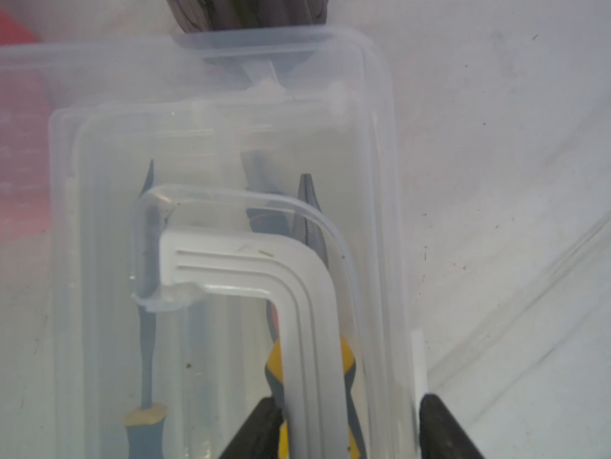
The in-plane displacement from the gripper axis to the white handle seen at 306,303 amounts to 13 mm left and 28 mm up.
